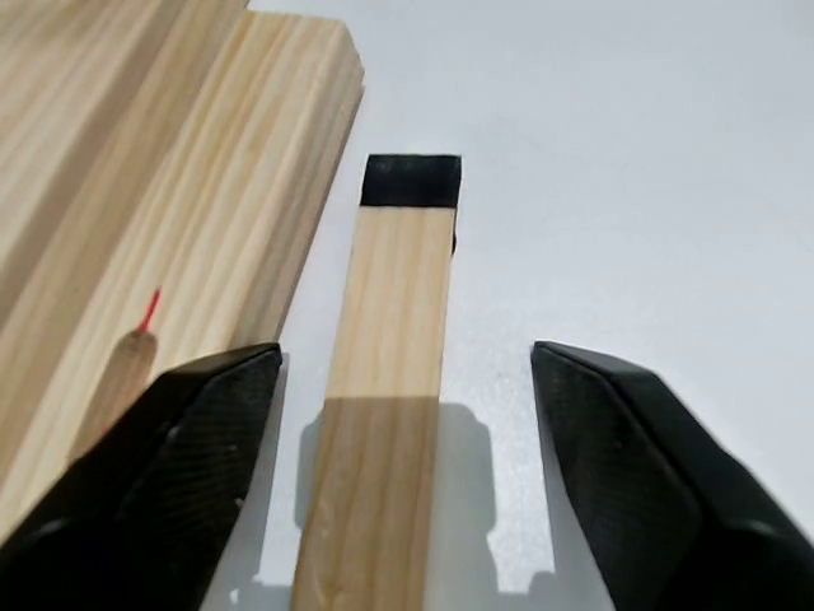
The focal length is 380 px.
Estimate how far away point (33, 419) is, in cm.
8.7
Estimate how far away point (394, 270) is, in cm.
10.2
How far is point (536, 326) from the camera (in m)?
0.10
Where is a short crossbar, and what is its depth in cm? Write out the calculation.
Position in the image: (388, 306)
Edges: (328, 378), (439, 389)
Apparent size = √((439 - 328)² + (389 - 378)²) = 112 px
Actual size ≈ 2.7 cm
Distance from the camera = focal length · actual size / apparent size = 380 · 2.7 / 112 = 9.2 cm
